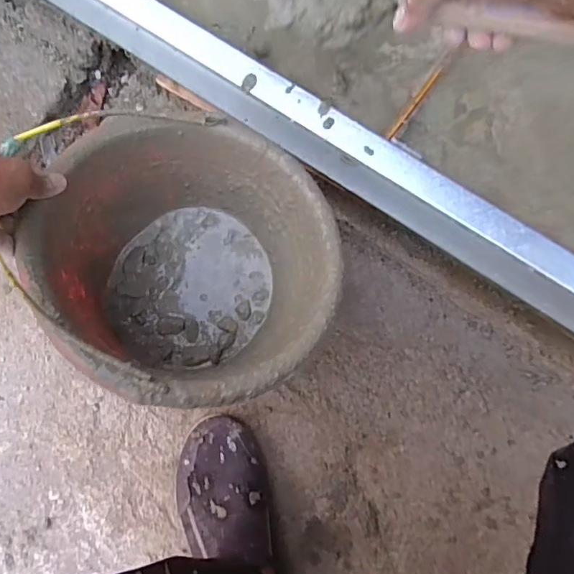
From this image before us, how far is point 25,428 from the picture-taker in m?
0.56

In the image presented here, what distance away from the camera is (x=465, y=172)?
519 mm

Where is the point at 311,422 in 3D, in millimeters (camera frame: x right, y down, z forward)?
(23, 173, 616)

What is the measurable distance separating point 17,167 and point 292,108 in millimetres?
275

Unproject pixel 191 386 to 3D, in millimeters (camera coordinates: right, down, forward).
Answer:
(-83, 83, 385)

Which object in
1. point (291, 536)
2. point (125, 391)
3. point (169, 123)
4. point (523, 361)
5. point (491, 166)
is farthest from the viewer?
point (523, 361)

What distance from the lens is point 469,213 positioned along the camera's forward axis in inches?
19.39

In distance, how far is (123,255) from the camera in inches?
22.76

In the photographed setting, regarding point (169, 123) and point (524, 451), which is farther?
point (524, 451)

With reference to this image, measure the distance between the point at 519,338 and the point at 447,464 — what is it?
0.588ft

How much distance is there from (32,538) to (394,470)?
0.46 meters

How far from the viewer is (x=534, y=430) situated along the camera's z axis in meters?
0.64

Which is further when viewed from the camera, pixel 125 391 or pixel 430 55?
pixel 430 55

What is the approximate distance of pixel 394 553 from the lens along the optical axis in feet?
1.97

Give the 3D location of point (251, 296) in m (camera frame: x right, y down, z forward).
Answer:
(-0.047, 0.011, 0.552)

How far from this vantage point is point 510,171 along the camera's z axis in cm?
52.5

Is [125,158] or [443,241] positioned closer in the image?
[125,158]

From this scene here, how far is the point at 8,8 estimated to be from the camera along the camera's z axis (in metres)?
0.64

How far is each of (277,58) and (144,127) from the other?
6.74 inches

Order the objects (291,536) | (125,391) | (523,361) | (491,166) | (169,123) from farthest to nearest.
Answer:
1. (523,361)
2. (291,536)
3. (491,166)
4. (169,123)
5. (125,391)

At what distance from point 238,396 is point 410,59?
39.9 cm

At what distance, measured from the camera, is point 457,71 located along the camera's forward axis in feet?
1.75

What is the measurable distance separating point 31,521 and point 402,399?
492mm
